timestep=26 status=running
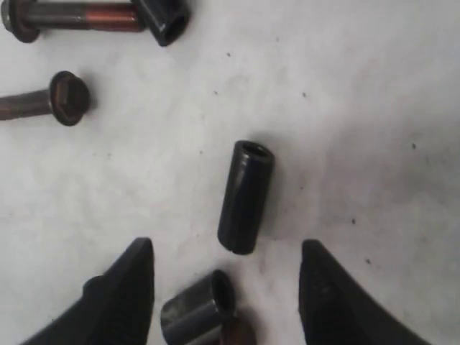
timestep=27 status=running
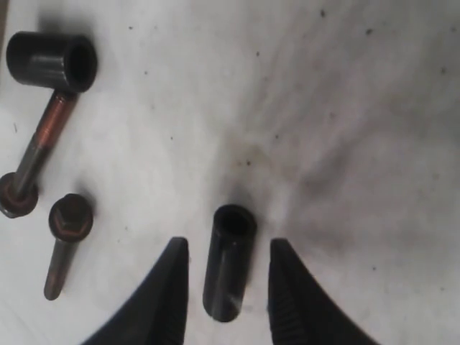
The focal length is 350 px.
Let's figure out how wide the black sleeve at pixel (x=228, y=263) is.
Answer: 1.6 centimetres
